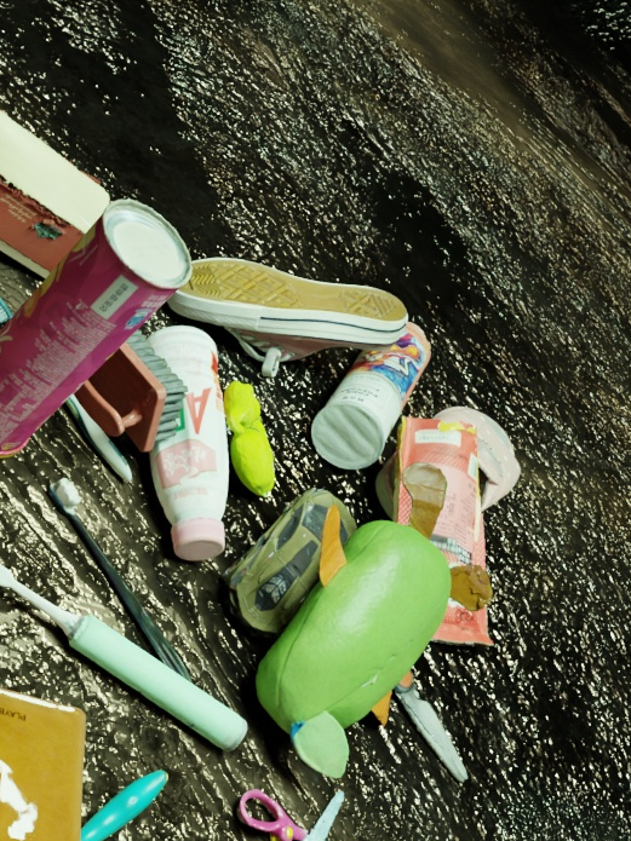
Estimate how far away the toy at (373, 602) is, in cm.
86.3
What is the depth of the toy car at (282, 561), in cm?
90.8
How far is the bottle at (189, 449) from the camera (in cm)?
90.6
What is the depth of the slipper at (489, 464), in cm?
117.4
